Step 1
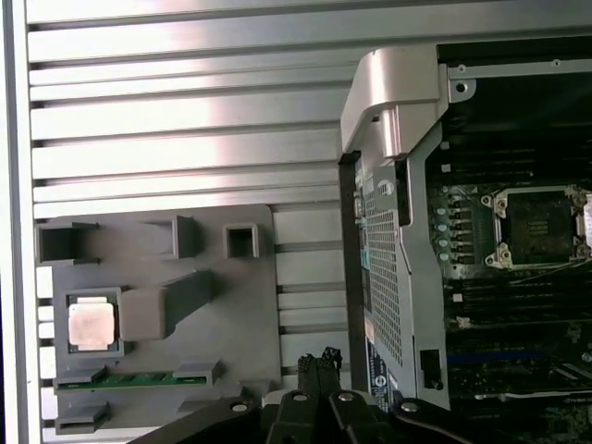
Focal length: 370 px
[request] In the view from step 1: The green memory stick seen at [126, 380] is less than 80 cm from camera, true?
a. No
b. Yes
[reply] b
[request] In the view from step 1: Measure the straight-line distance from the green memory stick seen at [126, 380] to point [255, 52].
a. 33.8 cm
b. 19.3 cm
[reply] a
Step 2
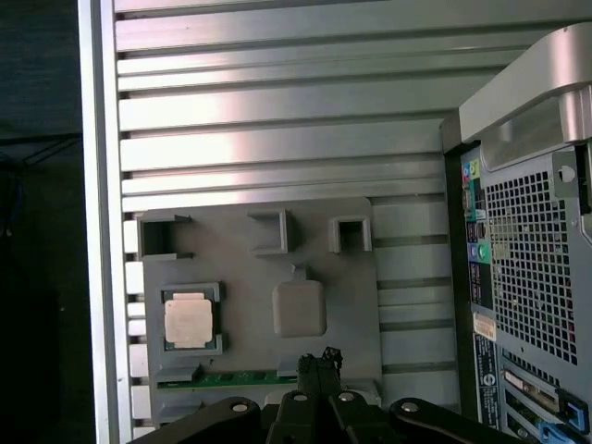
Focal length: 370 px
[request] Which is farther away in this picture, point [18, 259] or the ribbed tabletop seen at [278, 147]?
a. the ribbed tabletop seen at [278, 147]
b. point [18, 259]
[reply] b
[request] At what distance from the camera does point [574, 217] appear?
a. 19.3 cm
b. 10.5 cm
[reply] a
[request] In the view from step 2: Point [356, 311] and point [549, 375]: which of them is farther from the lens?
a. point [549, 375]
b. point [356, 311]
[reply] b
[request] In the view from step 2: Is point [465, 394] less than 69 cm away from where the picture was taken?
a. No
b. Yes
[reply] b
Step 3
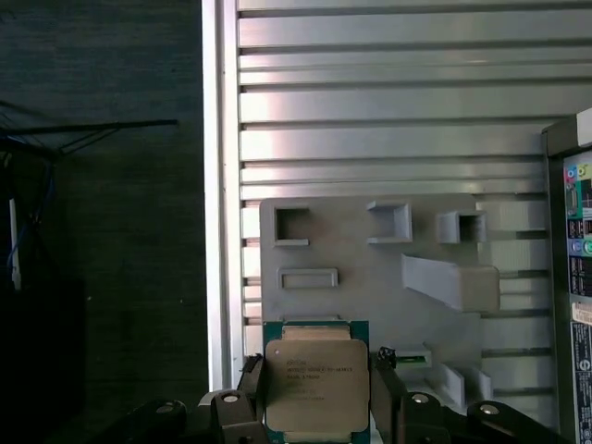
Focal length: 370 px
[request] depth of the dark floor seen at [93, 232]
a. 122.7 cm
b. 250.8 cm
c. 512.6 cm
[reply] a
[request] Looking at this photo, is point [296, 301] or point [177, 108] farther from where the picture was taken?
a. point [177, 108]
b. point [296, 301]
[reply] a
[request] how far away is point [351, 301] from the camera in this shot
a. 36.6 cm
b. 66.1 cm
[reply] a
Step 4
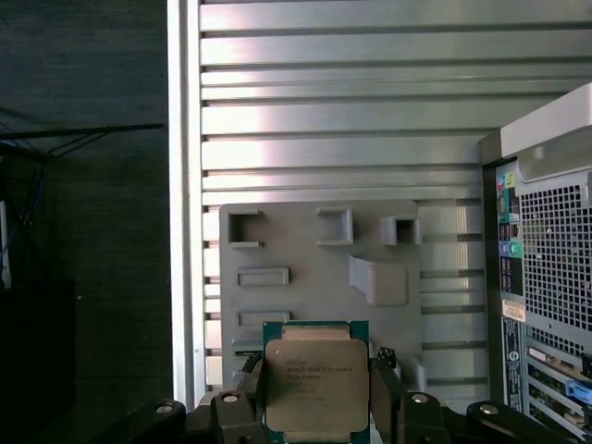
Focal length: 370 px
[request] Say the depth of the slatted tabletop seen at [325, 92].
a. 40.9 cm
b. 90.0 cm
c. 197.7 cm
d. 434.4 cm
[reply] a
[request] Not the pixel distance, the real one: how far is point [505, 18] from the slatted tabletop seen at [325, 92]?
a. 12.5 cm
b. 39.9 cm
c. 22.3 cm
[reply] c
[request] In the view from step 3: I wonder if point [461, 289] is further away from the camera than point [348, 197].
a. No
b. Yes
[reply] a
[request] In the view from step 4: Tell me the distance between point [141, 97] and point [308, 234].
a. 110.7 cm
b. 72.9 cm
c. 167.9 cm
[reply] a
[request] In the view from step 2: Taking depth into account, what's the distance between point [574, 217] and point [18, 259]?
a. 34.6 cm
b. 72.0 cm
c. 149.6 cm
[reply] c
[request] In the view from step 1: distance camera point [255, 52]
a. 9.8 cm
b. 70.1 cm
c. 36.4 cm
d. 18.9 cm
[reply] c
